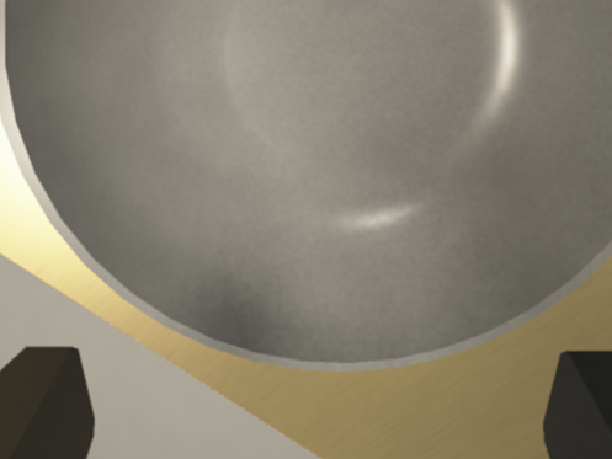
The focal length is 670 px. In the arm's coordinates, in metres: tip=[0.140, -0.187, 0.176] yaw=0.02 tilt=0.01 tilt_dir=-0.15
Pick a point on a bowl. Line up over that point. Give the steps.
Bowl: pixel (347, 122)
Going straight down, the gripper lands at: (316, 108)
Gap right in the image ~ 0.009 m
Gap up in the image ~ -0.004 m
Image right, in the arm's axes = (cos(yaw), sin(yaw)) = (cos(0.02), sin(0.02)) = (1.000, 0.020)
Image up, in the arm's axes = (-sin(yaw), cos(yaw)) = (-0.020, 1.000)
Move = gap right * image right + gap up * image up = 0.009 * (1.000, 0.020) + (-0.004) * (-0.020, 1.000) = (0.009, -0.004) m
New position = tip + move = (0.140, -0.187) + (0.009, -0.004) = (0.149, -0.191) m
Distance to move = sqrt(0.009**2 + (-0.004)**2) = 0.010 m
Lined up before moving (within 0.02 m)? 0.010 < 0.02, so yes
